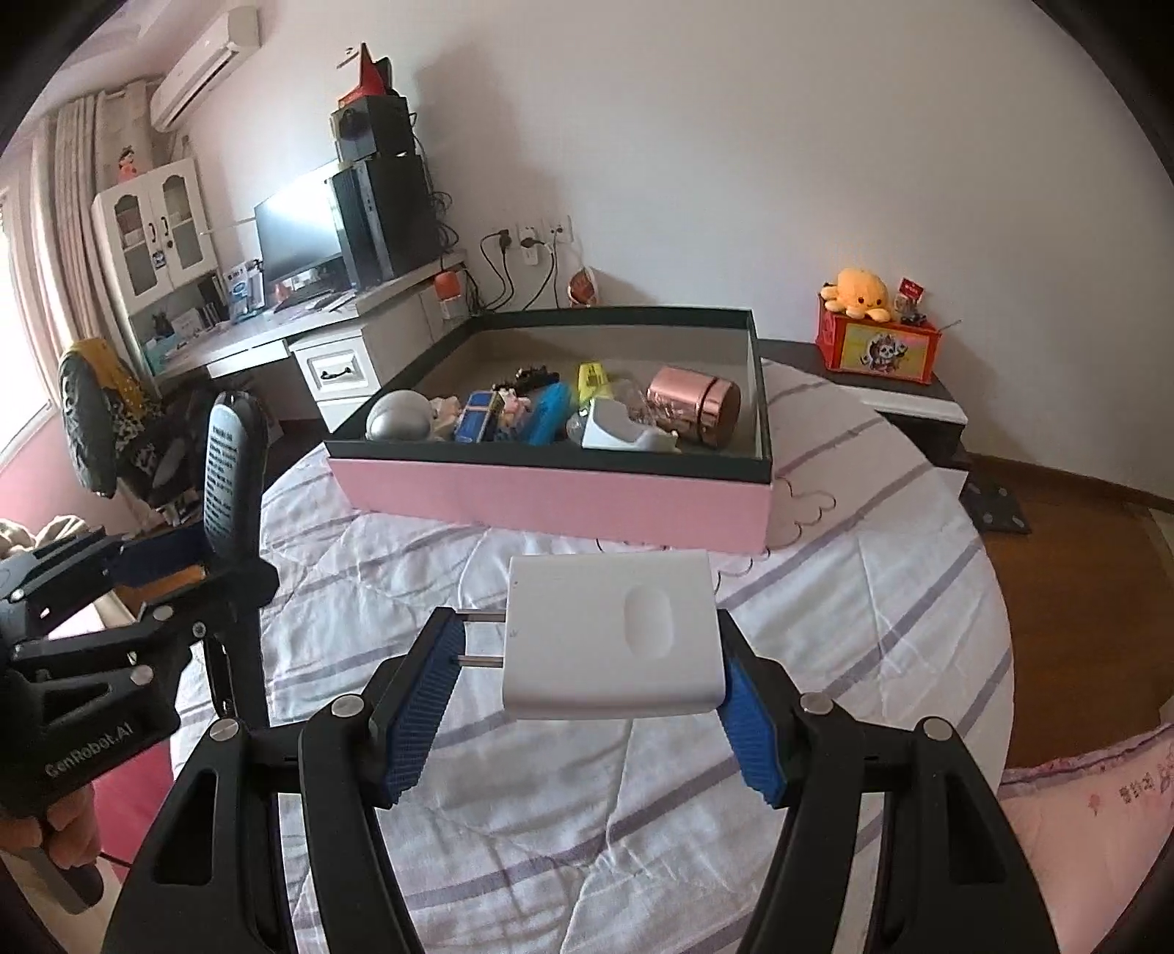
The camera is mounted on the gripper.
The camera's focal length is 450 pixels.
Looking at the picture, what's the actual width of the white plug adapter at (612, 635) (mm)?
Maybe 46 mm.
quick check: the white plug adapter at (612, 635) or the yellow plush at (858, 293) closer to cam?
The white plug adapter, it seems.
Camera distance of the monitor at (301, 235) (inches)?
The monitor at (301, 235) sits about 45.9 in away.
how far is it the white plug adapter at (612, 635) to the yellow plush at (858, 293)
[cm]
Looks like 116.7 cm.
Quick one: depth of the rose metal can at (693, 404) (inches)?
Its depth is about 10.6 in.
